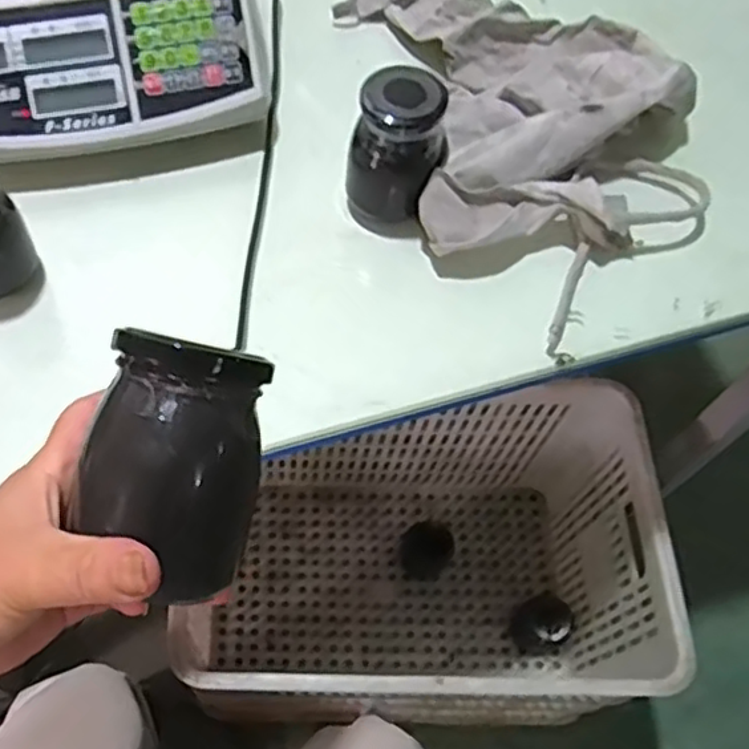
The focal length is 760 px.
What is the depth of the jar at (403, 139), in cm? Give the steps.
Edges: (412, 66), (380, 233)
Physical size ≈ 12.3 cm
Size in pixels = √((412 - 380)² + (233 - 66)²) = 170 px
Depth = focal length · physical size / size in pixels = 760 · 12.3 / 170 = 55.0 cm
